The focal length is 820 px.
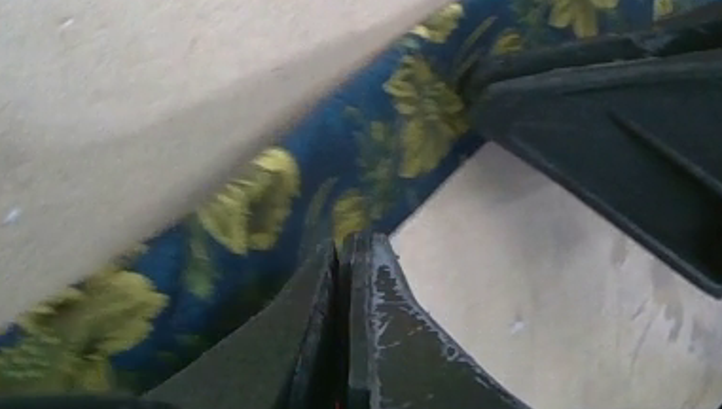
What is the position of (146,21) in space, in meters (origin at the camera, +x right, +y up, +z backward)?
(-0.042, 0.036, -0.161)

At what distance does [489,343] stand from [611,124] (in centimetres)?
8.6

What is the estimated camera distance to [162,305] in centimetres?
16.1

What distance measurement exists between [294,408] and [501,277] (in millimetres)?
186

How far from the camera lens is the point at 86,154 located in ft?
0.50

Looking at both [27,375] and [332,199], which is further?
[332,199]

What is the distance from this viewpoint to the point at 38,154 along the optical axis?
146 mm

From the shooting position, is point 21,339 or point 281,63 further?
point 281,63

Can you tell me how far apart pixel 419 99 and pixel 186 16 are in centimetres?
7.1

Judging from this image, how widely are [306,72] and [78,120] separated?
0.06 m

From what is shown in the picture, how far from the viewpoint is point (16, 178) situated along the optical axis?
14.4 cm

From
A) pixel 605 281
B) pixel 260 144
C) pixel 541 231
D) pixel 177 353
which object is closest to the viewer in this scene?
pixel 177 353

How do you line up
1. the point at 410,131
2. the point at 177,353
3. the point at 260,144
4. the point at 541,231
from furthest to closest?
the point at 541,231
the point at 410,131
the point at 260,144
the point at 177,353

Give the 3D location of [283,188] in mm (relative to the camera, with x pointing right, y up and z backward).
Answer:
(-17, 4, -183)

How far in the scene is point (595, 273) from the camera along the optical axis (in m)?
0.31

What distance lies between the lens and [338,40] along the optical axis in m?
0.20

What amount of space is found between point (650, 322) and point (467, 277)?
0.14 meters

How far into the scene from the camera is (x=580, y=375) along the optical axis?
0.30 meters

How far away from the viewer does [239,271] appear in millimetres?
174

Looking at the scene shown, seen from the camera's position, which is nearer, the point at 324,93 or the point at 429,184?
the point at 324,93

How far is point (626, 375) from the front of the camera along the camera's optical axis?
0.34 meters

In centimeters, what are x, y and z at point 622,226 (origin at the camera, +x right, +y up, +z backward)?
(7.0, -0.6, -21.6)

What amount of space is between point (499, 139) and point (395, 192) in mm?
31
